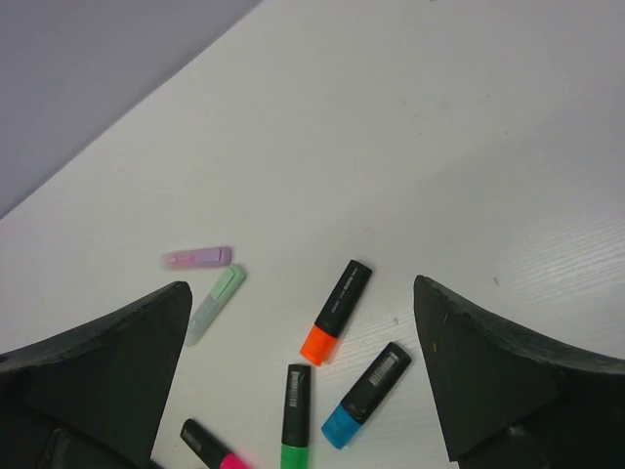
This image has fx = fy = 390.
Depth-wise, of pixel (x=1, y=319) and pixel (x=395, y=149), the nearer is pixel (x=395, y=149).
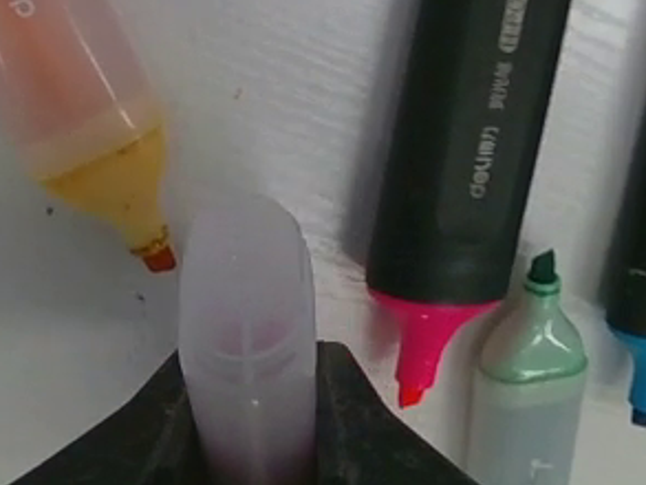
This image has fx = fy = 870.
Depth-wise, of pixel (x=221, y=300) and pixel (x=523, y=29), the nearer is pixel (x=221, y=300).
